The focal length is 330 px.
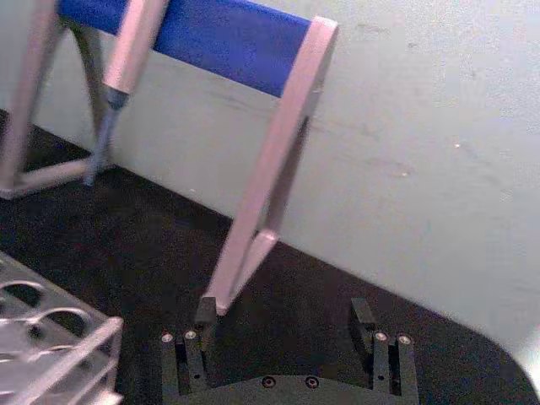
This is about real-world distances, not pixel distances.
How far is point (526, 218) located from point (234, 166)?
1.179 feet

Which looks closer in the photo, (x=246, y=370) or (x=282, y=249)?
(x=246, y=370)

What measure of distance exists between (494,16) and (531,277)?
290 mm

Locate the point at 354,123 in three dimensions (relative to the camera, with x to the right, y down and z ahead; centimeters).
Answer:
(10.3, -9.4, 39.4)

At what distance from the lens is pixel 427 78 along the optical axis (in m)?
0.35

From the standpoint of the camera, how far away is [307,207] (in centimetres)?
44.8

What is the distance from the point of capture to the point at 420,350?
14.12 inches

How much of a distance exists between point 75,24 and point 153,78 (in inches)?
4.59

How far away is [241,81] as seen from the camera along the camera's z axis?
11.56 inches

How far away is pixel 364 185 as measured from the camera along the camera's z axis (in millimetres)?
415

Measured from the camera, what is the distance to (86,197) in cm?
42.7

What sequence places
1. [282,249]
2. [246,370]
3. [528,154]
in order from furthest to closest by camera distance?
[282,249], [528,154], [246,370]

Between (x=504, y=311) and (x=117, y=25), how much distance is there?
0.54m

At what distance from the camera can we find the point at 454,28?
334 mm

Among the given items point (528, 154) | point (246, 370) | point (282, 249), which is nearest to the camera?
point (246, 370)

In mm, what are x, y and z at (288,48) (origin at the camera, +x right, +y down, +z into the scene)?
(18, -129, 277)

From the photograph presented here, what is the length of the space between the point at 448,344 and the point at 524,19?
1.138ft

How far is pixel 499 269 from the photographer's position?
394 millimetres

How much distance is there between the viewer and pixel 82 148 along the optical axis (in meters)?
0.54

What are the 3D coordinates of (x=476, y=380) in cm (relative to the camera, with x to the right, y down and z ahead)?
(21.8, 18.6, 34.5)

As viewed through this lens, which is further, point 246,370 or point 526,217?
point 526,217

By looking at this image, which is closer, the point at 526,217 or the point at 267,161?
the point at 267,161

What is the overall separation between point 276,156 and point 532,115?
273 mm
